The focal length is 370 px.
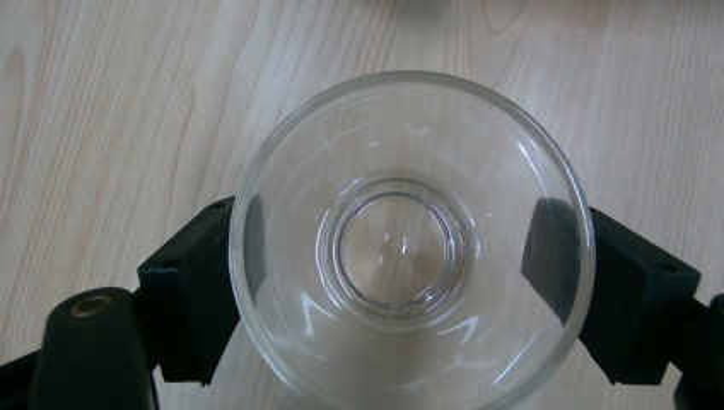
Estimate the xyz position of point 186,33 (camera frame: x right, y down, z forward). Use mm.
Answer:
(-83, -82, 175)

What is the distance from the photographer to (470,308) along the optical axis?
0.455 ft

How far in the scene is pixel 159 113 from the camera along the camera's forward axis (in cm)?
17.1

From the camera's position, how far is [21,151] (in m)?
0.174

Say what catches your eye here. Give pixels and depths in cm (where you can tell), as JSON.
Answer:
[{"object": "wooden table", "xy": [105, 111], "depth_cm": 17.3}, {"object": "clear glass bowl", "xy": [410, 245]}]

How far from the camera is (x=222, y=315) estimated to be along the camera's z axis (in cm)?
8.1

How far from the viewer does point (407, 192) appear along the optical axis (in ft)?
0.498

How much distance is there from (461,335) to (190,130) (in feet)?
0.476

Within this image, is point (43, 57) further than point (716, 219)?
Yes

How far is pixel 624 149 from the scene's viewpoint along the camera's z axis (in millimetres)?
155

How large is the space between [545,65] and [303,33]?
110 millimetres

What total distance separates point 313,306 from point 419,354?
1.67 inches

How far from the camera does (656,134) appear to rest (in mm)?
155

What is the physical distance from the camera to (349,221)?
0.153m

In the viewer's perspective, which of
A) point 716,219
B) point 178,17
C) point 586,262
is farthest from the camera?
point 178,17

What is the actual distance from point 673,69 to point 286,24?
17.2cm

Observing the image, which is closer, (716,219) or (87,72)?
(716,219)

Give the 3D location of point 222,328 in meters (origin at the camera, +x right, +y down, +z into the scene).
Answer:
(-0.030, 0.027, 0.080)
